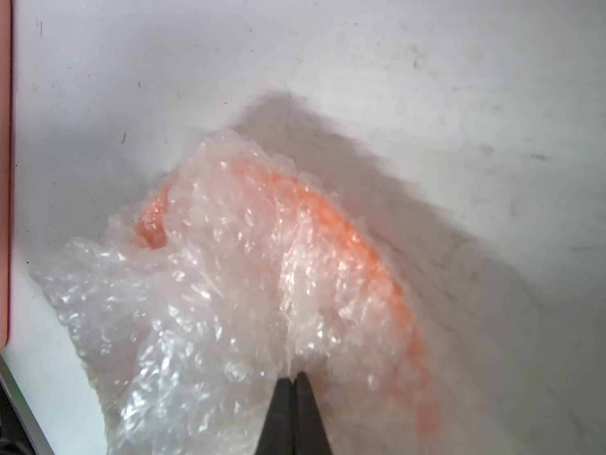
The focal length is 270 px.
> Which one is closer up, the point at column 19, row 304 or the point at column 523, row 356?
the point at column 523, row 356
> need distance the point at column 19, row 304 to the point at column 566, row 336
Answer in millimetres.
420 millimeters
> More than 60 millimeters between the camera and the point at column 468, row 411?
yes
> At what distance from the camera does the point at column 378, row 46 appear, in millimetres?
89 millimeters
> Work out how far the point at column 566, row 336 is from the camera's viewpoint. Answer in millimetres.
73 millimeters
> how far away is the point at column 466, row 178 from the camera in this shot
Answer in millimetres.
80 millimeters
> Looking at this photo, what's the depth of the point at column 60, row 89, in millimetres?
206 millimeters
